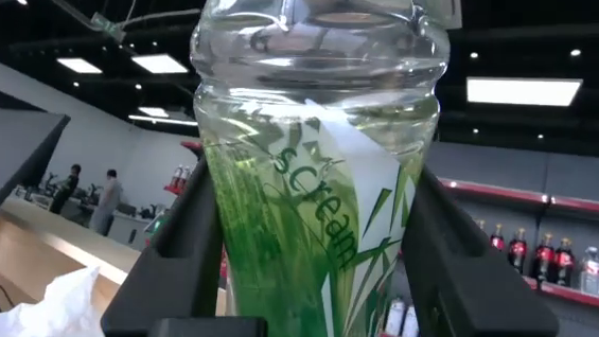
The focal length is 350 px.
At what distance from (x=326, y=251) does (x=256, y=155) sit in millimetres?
28

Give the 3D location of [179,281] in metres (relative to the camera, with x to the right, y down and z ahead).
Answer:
(-0.024, 0.023, 0.069)

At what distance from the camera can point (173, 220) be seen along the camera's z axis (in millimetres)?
84

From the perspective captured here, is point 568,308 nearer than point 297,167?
No

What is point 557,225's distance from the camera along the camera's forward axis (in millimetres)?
1648

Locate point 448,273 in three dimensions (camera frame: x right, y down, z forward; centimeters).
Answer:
(3.1, 2.2, 7.3)

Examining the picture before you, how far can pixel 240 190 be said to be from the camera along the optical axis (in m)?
0.080

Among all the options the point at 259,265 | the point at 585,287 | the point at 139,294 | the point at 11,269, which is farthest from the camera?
the point at 585,287

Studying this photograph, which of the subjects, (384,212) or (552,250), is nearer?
(384,212)

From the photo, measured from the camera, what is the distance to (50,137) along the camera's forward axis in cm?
51.7

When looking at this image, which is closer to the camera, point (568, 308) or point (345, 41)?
point (345, 41)

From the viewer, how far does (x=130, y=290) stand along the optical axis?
0.066 m

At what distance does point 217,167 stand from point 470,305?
0.061m

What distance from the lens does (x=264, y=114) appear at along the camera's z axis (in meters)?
0.073

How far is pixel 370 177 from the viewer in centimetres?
7.7

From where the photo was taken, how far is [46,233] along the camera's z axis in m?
0.618

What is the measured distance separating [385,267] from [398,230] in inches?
0.44

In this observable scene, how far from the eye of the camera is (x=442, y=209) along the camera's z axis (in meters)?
0.091

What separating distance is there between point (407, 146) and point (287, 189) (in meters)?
0.029

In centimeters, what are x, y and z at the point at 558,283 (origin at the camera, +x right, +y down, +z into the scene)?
(109.7, 48.9, 150.1)

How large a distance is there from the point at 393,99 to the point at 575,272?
75.10 inches

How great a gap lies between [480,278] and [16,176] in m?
0.619

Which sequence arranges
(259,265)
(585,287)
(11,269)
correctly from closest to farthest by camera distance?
(259,265)
(11,269)
(585,287)
